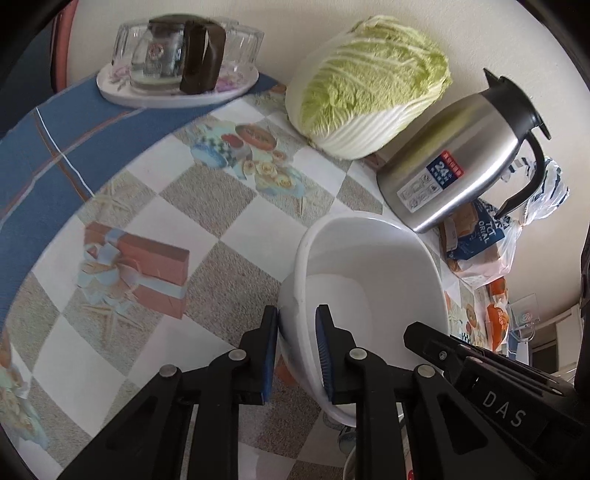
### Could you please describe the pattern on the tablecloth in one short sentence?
It has a grey and white checkered pattern with printed pictures, including a ribboned gift box and starfish.

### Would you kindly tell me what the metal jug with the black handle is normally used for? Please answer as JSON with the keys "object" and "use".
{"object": "insulated jug", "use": "keeping drinks hot or cold and pouring them"}

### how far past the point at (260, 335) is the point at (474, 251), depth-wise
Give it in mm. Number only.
168

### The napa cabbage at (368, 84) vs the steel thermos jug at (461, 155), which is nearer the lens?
napa cabbage

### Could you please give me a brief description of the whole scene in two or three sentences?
A robot gripper with black fingers is at a white bowl on a table with a patterned cloth. Behind the bowl are a leafy vegetable, a metal jug with a black handle, and a tray holding a glass pot and glasses. Some packaged items sit at the right side of the table.

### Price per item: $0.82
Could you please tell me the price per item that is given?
$0.82 per item

